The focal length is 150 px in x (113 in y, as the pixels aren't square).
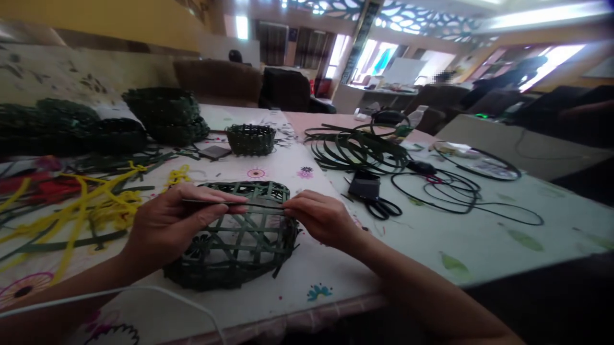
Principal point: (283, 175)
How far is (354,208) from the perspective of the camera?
377 mm

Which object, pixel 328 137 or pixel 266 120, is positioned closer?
pixel 328 137

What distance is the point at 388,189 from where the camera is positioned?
451 millimetres

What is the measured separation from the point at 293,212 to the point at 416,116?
822 mm

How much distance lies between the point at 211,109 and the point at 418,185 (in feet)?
3.443

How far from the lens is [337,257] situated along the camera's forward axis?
0.865 feet

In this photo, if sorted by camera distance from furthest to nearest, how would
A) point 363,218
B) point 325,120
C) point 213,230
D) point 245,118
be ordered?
point 325,120
point 245,118
point 363,218
point 213,230

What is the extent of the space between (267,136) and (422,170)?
0.591 metres

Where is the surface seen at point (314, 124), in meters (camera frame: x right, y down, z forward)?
(0.177, -0.386, 0.855)

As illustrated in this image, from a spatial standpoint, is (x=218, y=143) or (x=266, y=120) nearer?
(x=218, y=143)

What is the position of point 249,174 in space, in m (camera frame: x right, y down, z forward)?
(-0.105, -0.005, 0.452)

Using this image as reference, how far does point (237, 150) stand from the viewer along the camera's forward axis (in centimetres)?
51.2

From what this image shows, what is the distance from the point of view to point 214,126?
2.266 feet

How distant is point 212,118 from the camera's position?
74.1cm

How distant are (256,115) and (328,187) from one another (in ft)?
2.513

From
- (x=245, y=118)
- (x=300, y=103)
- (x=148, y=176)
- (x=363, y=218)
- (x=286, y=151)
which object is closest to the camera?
(x=363, y=218)

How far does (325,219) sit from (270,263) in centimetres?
11.6

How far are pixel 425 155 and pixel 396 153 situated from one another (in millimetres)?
164

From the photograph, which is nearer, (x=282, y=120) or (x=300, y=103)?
(x=282, y=120)

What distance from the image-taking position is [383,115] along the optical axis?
1009mm

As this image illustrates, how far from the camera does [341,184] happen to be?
44.9 centimetres

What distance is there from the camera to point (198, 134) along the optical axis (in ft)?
1.814

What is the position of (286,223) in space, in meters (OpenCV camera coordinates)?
(0.005, 0.104, 0.245)
